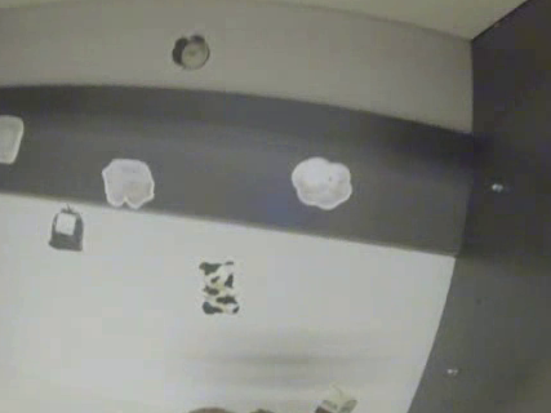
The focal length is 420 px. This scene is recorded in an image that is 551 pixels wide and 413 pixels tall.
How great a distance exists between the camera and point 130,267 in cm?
33.4

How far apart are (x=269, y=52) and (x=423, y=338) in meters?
0.32

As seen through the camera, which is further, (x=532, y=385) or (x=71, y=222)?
(x=71, y=222)

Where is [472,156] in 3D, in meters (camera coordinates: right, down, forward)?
(0.177, -0.054, 0.338)

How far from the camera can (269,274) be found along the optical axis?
33.8 cm

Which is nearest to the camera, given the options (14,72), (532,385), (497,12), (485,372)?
(532,385)

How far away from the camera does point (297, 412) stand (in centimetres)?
33.7

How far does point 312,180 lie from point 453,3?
0.727ft

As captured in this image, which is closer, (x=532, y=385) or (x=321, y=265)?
(x=532, y=385)

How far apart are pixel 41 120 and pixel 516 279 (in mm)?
413

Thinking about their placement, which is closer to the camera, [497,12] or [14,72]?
[497,12]

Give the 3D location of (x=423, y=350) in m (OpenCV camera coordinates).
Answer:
(0.140, 0.142, 0.339)

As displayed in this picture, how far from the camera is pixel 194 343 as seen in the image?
13.23 inches

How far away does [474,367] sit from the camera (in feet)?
0.85

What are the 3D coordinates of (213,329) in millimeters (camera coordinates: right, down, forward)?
(-51, 120, 337)

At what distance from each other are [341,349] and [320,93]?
9.79 inches

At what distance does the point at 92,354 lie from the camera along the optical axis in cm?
33.3

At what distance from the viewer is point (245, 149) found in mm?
338

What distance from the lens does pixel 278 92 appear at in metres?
0.34

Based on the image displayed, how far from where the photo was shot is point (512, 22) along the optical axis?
0.26 meters

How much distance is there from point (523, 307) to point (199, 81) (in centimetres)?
31.5

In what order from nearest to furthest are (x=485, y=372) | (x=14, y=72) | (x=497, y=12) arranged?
(x=485, y=372), (x=497, y=12), (x=14, y=72)

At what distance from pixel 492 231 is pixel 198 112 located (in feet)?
0.85
